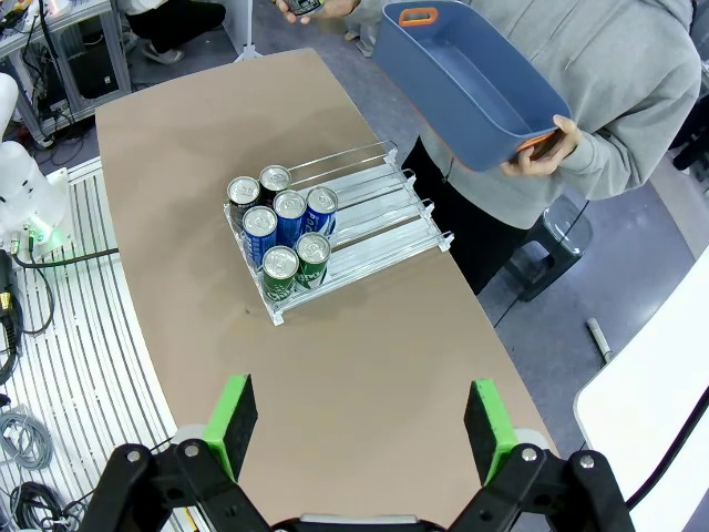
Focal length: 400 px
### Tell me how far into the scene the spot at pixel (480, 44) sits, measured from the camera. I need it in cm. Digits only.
58.3

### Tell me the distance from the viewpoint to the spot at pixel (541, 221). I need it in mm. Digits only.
1515

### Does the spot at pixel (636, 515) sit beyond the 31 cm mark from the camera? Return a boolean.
true

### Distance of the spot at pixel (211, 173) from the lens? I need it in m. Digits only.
0.756

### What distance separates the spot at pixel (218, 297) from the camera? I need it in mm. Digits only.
668

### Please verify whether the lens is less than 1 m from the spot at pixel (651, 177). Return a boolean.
false

